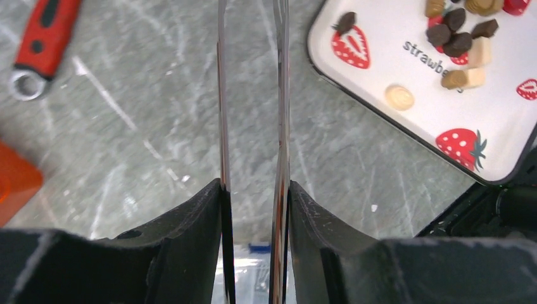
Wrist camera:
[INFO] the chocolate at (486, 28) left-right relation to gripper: right
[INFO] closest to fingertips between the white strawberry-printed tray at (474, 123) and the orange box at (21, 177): orange box
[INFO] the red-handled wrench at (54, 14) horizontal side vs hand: left
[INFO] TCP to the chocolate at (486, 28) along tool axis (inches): 10.6
